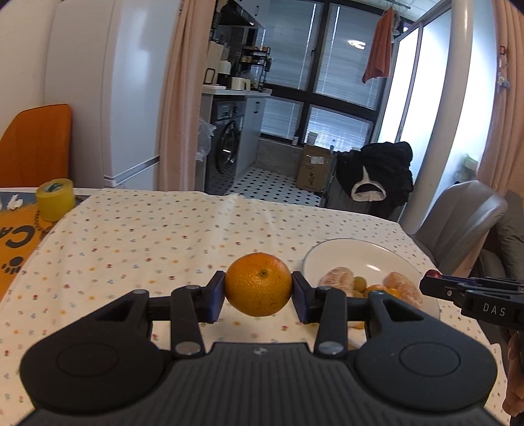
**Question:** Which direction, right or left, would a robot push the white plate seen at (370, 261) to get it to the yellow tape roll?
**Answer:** left

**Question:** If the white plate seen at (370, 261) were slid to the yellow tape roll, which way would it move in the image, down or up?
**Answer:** up

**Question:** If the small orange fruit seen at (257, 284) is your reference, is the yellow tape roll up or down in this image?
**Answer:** up

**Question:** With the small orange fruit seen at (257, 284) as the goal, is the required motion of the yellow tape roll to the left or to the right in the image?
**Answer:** right

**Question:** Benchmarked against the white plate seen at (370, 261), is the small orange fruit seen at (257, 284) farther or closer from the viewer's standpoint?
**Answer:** closer

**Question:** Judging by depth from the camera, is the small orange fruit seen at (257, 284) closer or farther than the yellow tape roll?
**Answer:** closer

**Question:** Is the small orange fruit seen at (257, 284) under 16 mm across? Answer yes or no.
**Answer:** no

